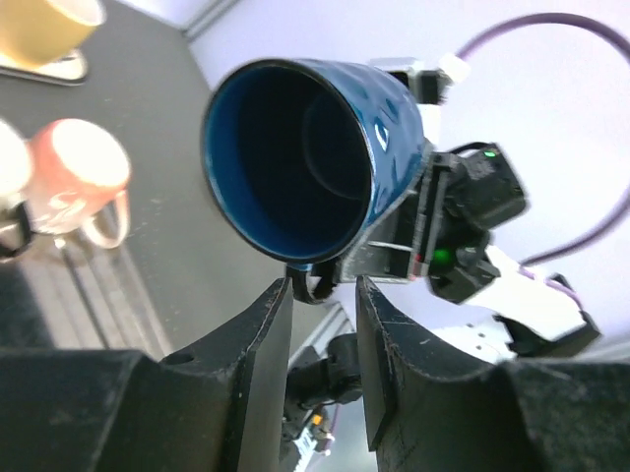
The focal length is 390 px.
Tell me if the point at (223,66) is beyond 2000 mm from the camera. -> no
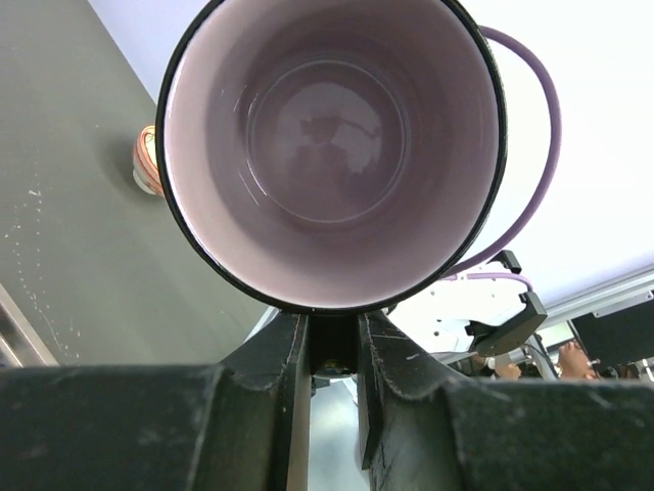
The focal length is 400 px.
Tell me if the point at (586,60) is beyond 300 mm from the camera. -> yes
